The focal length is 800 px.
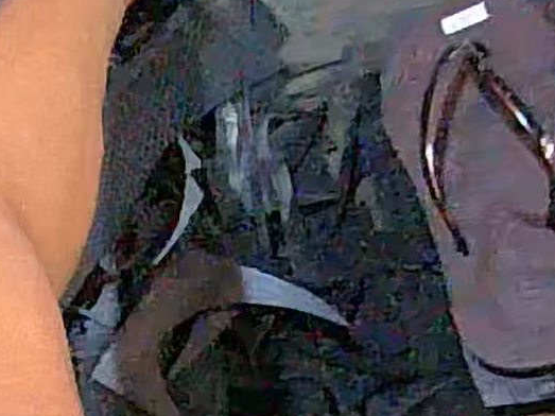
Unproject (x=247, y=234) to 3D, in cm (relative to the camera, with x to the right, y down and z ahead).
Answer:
(-2.1, 1.7, 50.6)

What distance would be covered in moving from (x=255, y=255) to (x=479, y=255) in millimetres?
129

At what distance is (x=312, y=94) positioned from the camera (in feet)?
1.79

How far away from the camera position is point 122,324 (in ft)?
1.60

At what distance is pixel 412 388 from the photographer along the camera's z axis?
1.481 ft

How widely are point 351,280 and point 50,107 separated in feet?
0.75

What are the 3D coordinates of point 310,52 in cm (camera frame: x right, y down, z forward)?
(1.7, -9.9, 55.2)

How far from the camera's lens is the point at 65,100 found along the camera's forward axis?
0.33 metres

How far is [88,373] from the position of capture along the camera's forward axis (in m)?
0.48

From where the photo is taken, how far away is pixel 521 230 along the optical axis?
44.8cm

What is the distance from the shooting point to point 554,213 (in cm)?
44.5

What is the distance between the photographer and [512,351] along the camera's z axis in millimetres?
426

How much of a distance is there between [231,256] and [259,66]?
0.13 meters

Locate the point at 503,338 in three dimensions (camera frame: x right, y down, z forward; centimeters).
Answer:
(11.1, 6.8, 43.1)

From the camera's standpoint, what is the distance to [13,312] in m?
0.21

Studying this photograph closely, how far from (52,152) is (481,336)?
0.812 ft

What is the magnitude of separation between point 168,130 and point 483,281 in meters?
0.21
